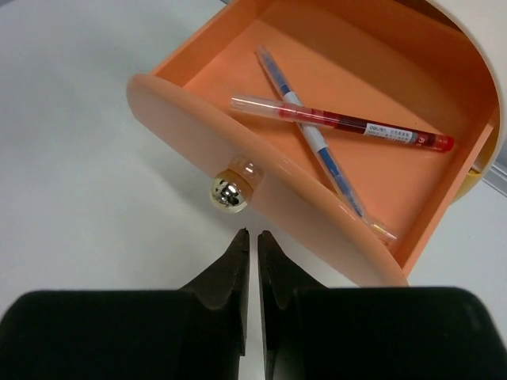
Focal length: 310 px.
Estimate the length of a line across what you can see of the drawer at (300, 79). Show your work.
Actual span ≈ 19.0 cm
Edges: (214, 16), (457, 193)
Apparent span = sqrt((457 - 214)^2 + (193 - 16)^2) = 301 px
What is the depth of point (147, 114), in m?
0.19
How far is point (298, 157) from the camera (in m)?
0.20
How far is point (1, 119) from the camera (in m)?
0.42
